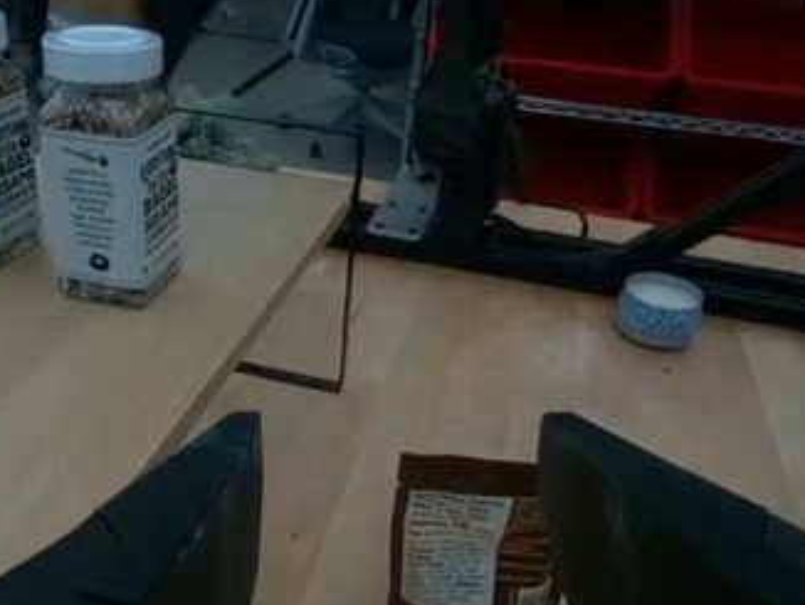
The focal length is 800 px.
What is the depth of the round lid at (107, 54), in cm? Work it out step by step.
True span ≈ 4.3 cm
Edges: (43, 54), (161, 54)
Span in pixels = 161 - 43 = 118 px
Distance from the camera = focal length × true span / span in pixels = 800 × 4.3 / 118 = 29.2 cm
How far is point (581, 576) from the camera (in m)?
0.092
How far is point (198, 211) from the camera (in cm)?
43.7
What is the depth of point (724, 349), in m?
0.635
